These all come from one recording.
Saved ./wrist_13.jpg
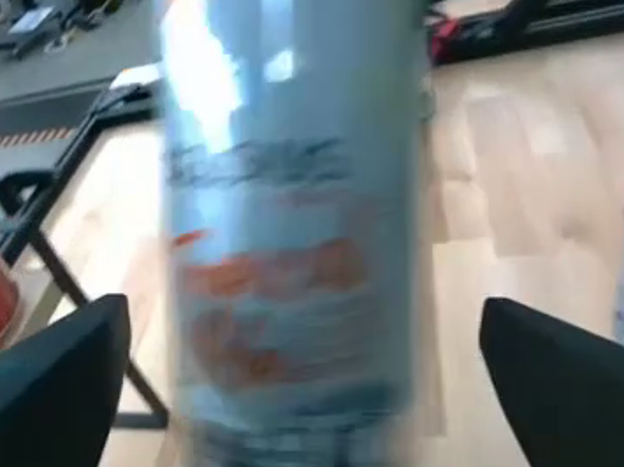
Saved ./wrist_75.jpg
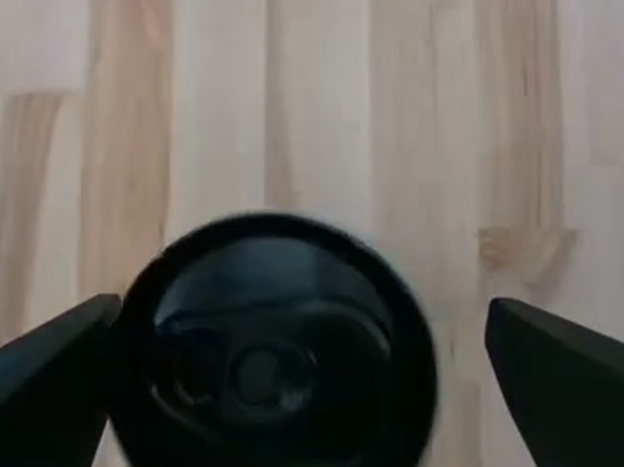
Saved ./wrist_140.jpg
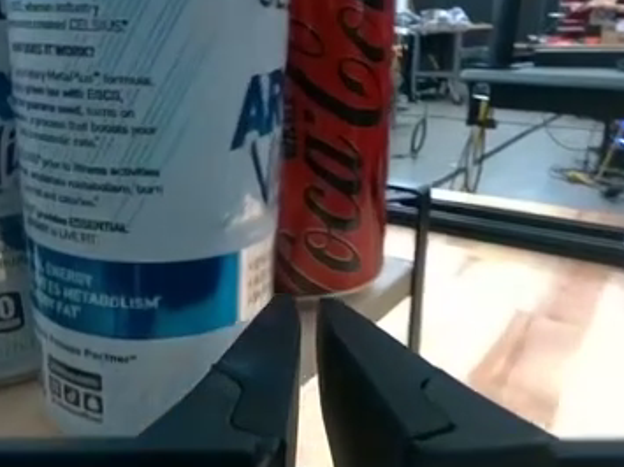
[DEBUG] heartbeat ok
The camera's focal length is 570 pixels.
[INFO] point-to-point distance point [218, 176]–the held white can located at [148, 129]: 16 millimeters
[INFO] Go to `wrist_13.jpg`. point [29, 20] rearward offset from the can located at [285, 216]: 3758 millimeters
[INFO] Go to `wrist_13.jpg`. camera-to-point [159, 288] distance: 468 millimeters
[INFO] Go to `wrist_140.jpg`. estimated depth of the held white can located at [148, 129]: 100 millimeters
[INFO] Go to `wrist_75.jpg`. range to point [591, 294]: 244 millimeters
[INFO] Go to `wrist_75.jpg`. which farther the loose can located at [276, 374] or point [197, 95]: point [197, 95]
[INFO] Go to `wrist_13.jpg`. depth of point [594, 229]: 415 millimeters
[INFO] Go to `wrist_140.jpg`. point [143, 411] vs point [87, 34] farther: point [143, 411]
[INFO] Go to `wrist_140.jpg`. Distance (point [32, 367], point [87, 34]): 103 millimeters
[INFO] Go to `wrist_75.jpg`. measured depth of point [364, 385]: 92 millimeters
